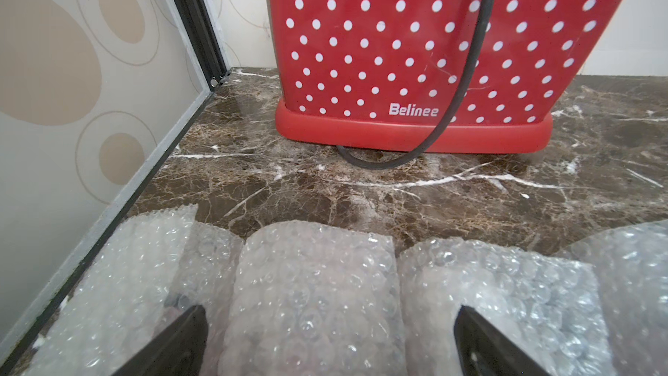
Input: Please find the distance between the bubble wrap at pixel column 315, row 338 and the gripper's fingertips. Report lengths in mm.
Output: 12 millimeters
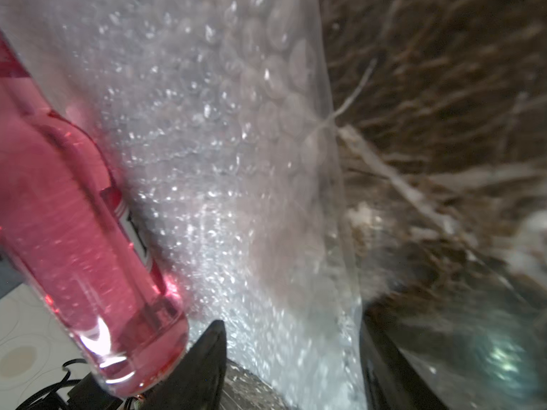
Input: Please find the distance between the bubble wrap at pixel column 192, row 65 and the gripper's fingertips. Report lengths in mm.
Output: 100 millimeters
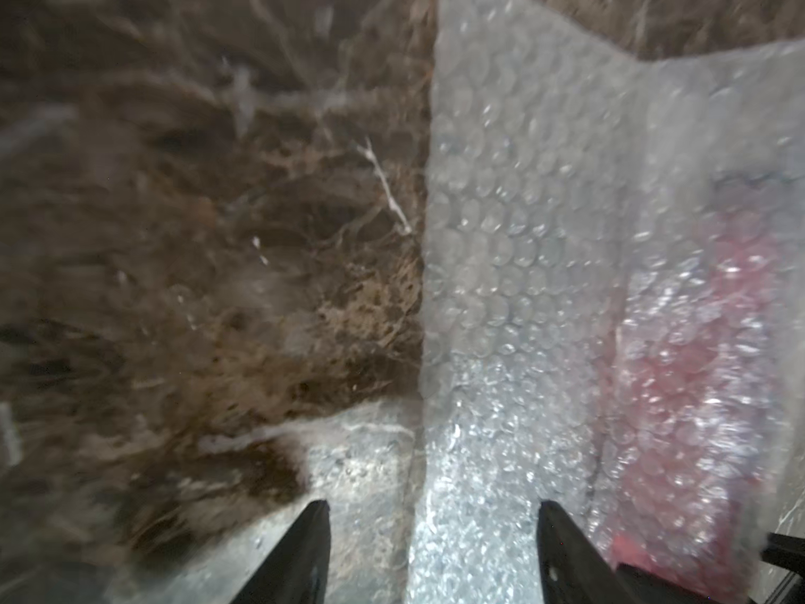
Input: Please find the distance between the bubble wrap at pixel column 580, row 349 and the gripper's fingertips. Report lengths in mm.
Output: 96 millimeters
